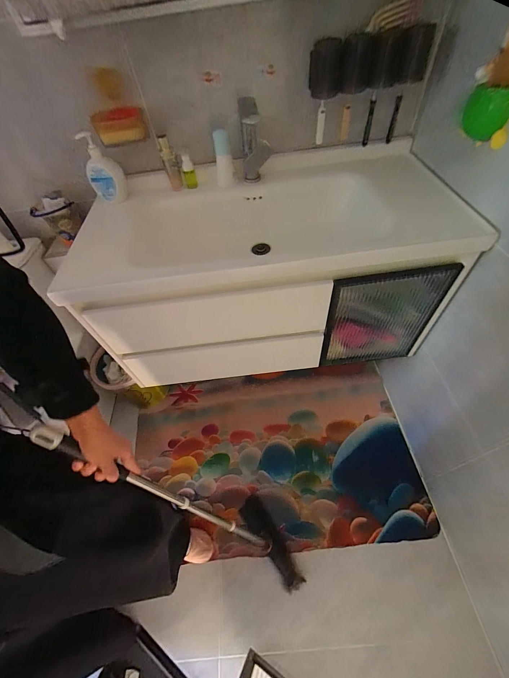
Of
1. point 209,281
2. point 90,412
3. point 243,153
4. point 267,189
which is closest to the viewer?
point 90,412

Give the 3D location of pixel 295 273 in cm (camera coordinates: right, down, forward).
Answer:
(9.5, -15.2, 64.5)

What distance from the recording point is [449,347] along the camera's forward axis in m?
0.85

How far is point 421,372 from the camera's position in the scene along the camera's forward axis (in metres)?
1.01

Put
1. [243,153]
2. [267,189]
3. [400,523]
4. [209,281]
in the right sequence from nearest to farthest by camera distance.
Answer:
[209,281]
[243,153]
[267,189]
[400,523]

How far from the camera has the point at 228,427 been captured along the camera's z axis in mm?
1256

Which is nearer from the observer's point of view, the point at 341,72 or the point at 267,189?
the point at 341,72

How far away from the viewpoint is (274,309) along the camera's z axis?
0.75 m

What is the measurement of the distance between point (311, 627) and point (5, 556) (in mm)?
962

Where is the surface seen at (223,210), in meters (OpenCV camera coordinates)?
(-0.097, -0.408, 0.872)

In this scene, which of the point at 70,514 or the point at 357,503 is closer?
the point at 70,514

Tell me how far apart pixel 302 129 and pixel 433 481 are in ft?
4.18

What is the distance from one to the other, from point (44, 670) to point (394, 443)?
1.18 m

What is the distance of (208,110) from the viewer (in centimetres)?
83.0

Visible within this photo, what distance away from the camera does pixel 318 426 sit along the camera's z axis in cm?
120.2

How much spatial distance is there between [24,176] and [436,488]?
1.71 metres

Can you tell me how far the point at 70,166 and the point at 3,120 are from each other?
17.6cm

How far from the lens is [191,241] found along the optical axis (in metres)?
0.91

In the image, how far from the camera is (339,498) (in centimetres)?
103.8

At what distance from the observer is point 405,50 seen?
0.63 m

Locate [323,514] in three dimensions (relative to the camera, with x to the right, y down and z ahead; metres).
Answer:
(0.255, 0.655, 1.025)

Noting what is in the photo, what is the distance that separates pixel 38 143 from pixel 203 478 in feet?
4.09

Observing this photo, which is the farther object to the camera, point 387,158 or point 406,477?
point 406,477
